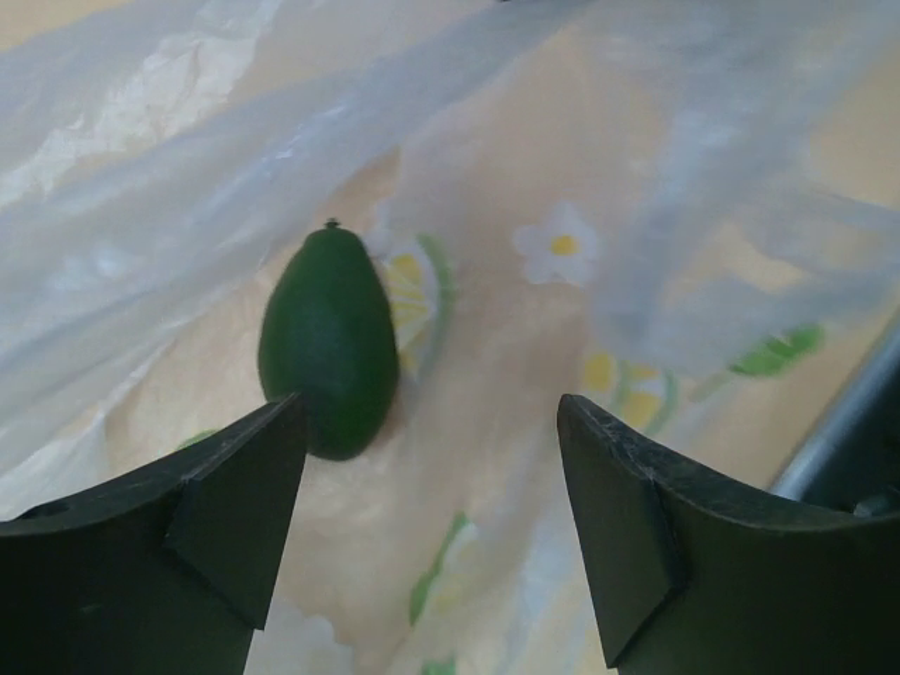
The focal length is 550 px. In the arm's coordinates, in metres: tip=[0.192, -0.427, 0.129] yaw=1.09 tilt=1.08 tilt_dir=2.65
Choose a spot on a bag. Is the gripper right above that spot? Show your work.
Bag: at (598, 207)
Going straight down, the gripper lands at: (436, 424)
Error right in the picture ≈ 0.077 m
Error up in the picture ≈ 0.102 m
Picture right, in the arm's axes = (cos(yaw), sin(yaw)) = (cos(1.09), sin(1.09)) = (0.462, 0.887)
Picture up, in the arm's axes = (-sin(yaw), cos(yaw)) = (-0.887, 0.462)
Move = error right × picture right + error up × picture up = 0.077 × (0.462, 0.887) + 0.102 × (-0.887, 0.462) = (-0.055, 0.115) m
Goal = tip + move = (0.192, -0.427) + (-0.055, 0.115) = (0.137, -0.312) m
Length of the move = √((-0.055)² + 0.115²) = 0.127 m
Lined up (within 0.02 m)? 0.127 ≥ 0.02, so no
